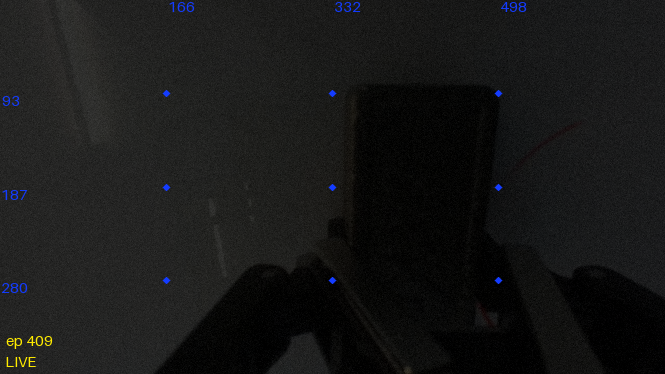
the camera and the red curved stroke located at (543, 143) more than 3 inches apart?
yes
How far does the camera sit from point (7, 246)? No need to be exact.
approx. 6 inches
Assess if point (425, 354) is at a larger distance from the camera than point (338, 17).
no
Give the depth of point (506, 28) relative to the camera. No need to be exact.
approx. 6 inches
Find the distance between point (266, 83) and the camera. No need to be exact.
approx. 6 inches
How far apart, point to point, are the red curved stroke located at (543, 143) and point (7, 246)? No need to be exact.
approx. 9 inches
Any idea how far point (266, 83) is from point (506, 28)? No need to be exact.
approx. 4 inches
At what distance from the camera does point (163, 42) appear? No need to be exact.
approx. 6 inches
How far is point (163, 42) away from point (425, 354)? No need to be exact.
approx. 6 inches
